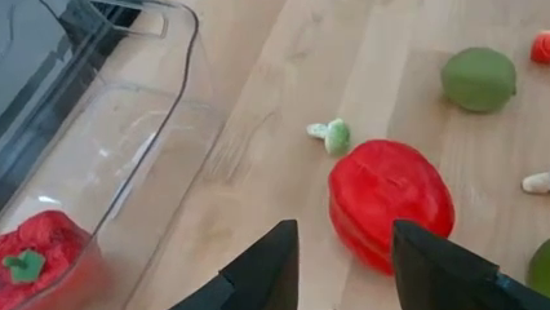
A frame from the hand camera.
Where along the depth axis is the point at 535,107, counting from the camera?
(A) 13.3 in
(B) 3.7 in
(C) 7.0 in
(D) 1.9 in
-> (A) 13.3 in
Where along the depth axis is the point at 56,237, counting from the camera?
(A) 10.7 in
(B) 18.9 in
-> (A) 10.7 in
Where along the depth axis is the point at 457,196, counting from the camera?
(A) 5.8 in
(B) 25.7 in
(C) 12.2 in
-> (C) 12.2 in
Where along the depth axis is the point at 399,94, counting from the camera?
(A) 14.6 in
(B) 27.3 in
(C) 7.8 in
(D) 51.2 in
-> (A) 14.6 in
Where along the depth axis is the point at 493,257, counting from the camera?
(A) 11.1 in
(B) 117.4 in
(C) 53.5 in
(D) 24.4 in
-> (A) 11.1 in
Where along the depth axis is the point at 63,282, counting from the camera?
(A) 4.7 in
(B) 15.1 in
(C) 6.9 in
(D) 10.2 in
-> (D) 10.2 in
